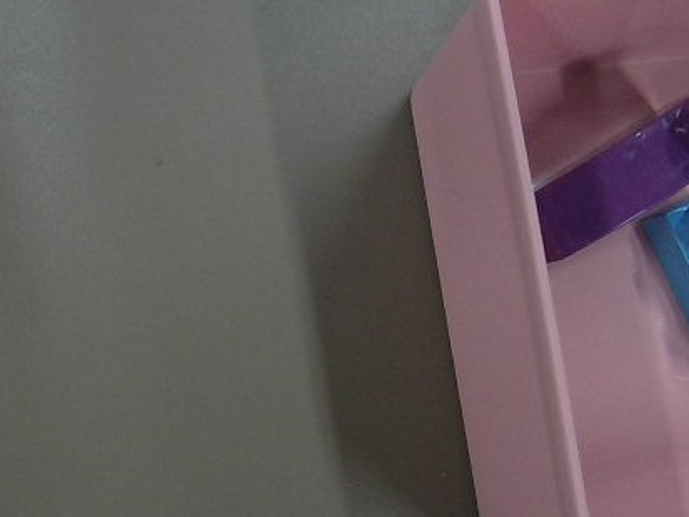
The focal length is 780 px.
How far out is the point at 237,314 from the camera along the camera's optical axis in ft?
1.058

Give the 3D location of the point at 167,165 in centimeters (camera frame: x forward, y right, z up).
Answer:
(32.2, -7.4, 3.9)

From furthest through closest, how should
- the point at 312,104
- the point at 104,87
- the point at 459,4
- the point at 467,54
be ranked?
the point at 459,4, the point at 312,104, the point at 104,87, the point at 467,54

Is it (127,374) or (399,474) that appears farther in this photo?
(399,474)

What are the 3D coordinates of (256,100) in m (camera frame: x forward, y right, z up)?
(0.335, -0.038, 0.068)

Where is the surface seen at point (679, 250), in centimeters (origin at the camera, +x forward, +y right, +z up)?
(35.7, 15.1, 0.3)

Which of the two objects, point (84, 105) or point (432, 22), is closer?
point (84, 105)

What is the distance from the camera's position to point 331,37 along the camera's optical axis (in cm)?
34.7

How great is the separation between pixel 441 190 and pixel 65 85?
0.160 meters

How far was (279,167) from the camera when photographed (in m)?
0.334

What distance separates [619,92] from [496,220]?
14.9 centimetres

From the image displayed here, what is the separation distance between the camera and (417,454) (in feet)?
1.098

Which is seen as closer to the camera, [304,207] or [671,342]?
[304,207]

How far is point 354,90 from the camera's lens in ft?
1.137

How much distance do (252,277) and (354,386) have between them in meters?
0.064

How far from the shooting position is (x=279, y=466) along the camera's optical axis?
0.320 meters

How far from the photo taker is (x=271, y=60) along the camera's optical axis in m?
0.339

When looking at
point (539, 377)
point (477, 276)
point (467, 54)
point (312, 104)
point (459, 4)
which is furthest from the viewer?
point (459, 4)

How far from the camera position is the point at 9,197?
0.305 m

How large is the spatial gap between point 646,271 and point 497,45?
169mm

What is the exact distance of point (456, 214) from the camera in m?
0.312

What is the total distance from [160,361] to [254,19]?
15.2cm

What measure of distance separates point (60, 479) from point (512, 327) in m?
0.183
